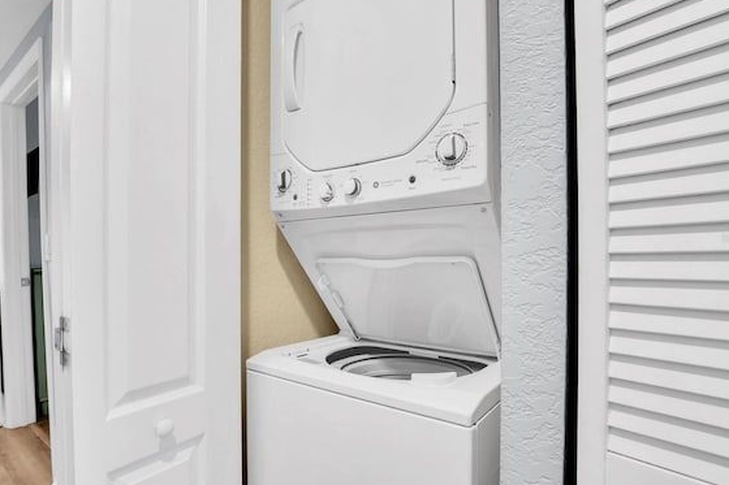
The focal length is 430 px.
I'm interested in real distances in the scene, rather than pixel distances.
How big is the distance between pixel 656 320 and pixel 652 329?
0.01 m

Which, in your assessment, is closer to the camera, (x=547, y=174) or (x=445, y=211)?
(x=547, y=174)

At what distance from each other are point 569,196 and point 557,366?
0.28 meters

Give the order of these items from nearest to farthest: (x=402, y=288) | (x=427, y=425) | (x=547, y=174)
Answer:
1. (x=547, y=174)
2. (x=427, y=425)
3. (x=402, y=288)

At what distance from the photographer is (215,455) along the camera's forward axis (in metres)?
1.35

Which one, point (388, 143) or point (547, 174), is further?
point (388, 143)

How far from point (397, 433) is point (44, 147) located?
296 cm

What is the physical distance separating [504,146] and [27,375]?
4.32 metres

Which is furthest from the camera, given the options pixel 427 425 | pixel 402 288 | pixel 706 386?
pixel 402 288

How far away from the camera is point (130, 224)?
3.77ft

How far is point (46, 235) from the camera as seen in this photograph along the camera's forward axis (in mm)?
2680

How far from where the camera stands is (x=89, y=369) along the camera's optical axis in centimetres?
108

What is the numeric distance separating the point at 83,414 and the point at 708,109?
4.62 ft

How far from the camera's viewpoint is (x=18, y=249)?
3458mm

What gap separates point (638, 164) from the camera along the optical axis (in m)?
0.62

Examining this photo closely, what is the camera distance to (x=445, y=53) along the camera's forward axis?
3.63 feet

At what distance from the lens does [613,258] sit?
650 millimetres

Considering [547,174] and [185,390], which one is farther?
[185,390]

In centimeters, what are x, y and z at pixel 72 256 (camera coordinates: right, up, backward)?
(-75, -4, -107)

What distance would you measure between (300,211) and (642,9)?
1.07m

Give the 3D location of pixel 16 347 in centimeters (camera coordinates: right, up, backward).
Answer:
(-288, -87, -344)

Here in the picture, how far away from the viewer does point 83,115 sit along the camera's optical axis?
1.08 metres

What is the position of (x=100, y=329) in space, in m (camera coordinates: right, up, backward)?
(-0.69, -0.23, -1.10)
